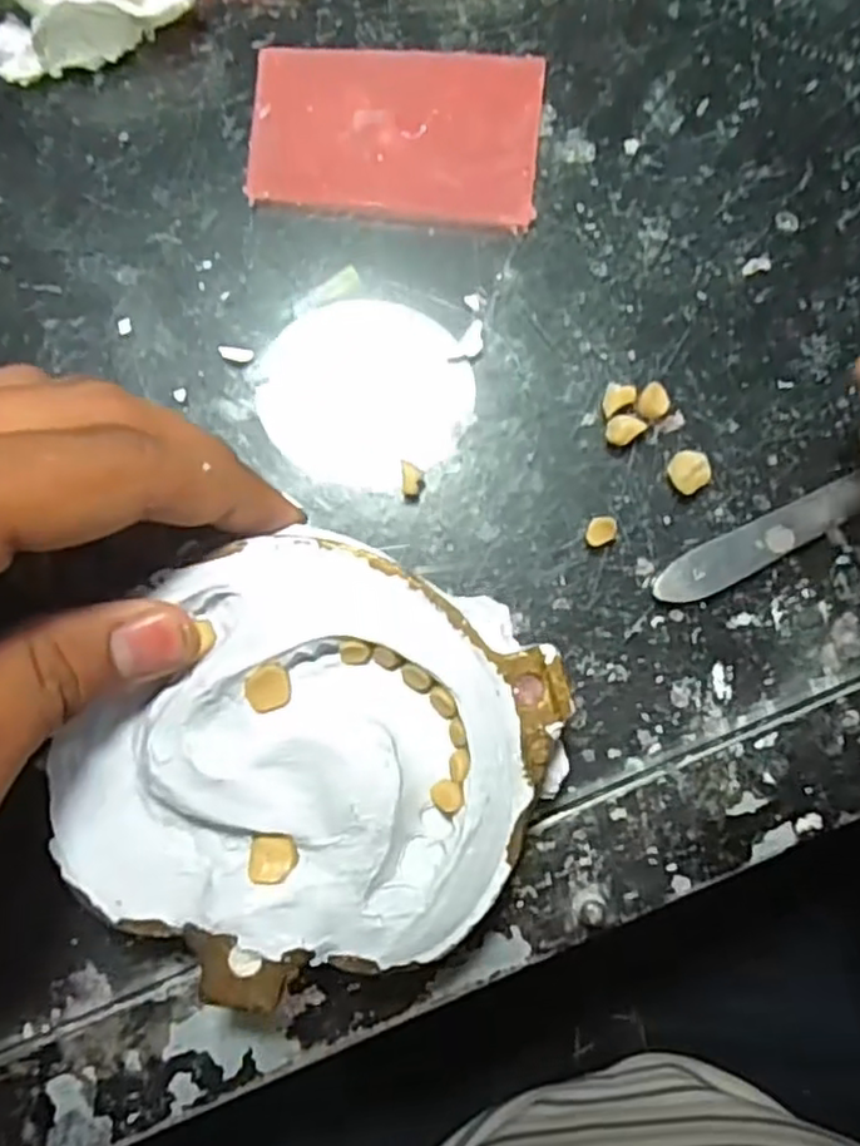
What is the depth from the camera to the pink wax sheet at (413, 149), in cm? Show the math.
Edges: (251, 123), (539, 146)
Physical span parallel to the image plane ≈ 7.7 cm
Span in pixels = √((539 - 251)² + (146 - 123)²) = 289 px
Focal length ≈ 830 px
Depth = focal length × physical span / span in pixels = 830 × 7.7 / 289 = 22.1 cm
